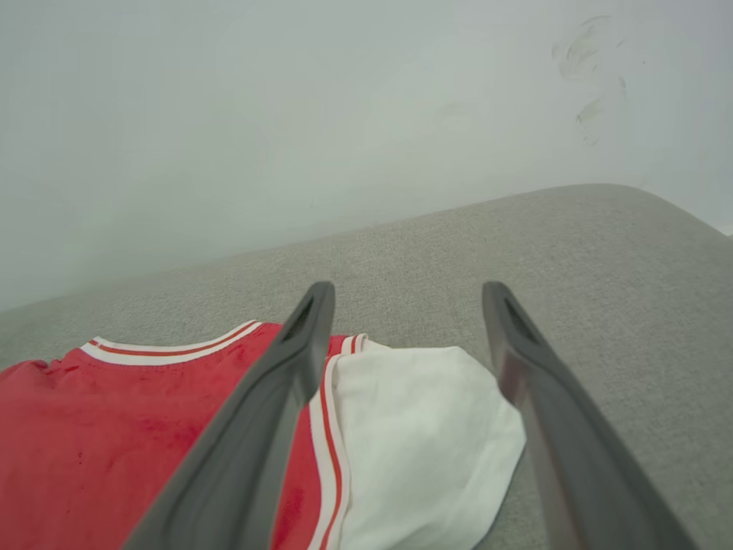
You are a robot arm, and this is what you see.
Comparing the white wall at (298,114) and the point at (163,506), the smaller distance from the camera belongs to the point at (163,506).
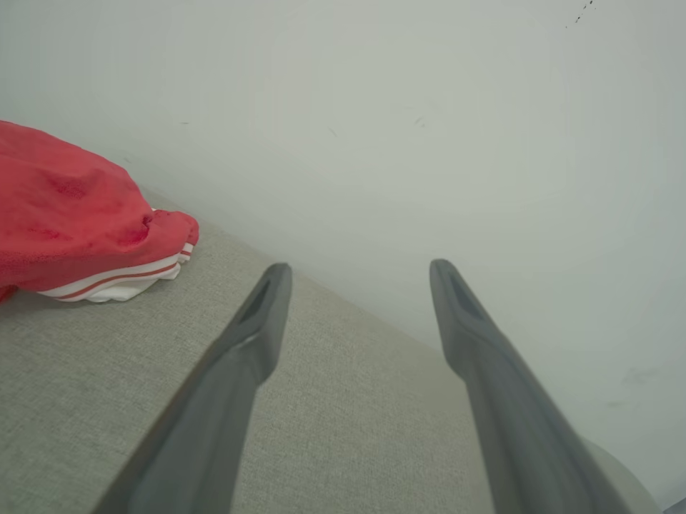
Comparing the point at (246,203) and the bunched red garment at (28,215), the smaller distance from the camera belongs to the bunched red garment at (28,215).
